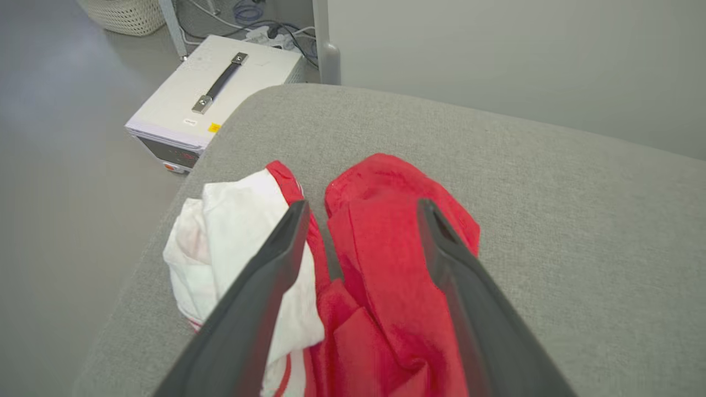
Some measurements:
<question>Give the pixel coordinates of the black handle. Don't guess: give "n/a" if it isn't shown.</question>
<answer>(224, 77)</answer>
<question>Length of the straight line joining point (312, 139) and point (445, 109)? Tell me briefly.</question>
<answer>That's roughly 15.4 cm.</answer>
